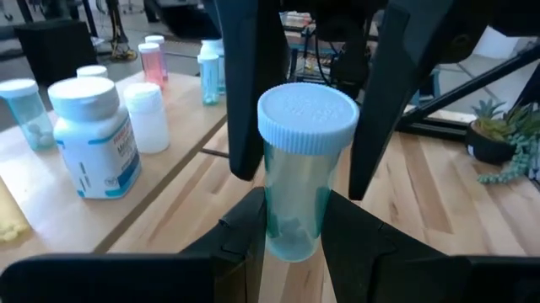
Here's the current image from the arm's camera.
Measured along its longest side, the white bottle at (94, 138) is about 89 mm.
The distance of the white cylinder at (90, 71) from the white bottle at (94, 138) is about 130 mm.
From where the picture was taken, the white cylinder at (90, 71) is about 269 mm away.
